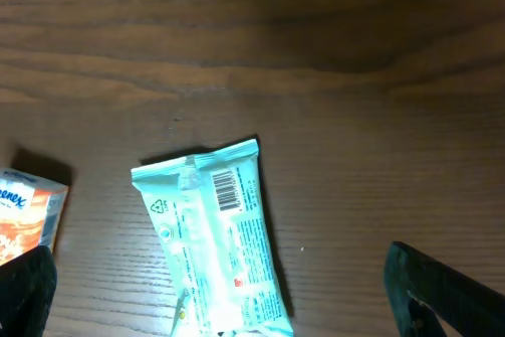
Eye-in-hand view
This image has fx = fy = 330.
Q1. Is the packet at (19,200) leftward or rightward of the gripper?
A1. Left.

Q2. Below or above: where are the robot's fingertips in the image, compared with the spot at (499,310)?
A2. Above.

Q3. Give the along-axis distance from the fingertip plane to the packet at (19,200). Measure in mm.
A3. 108 mm.

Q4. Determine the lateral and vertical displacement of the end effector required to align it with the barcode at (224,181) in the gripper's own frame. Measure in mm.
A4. Right 6 mm and down 30 mm.

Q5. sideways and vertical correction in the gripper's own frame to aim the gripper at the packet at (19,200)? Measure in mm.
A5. Left 128 mm and down 44 mm.

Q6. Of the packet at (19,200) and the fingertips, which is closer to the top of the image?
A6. The packet at (19,200).

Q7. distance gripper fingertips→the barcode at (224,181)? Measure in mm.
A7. 114 mm.

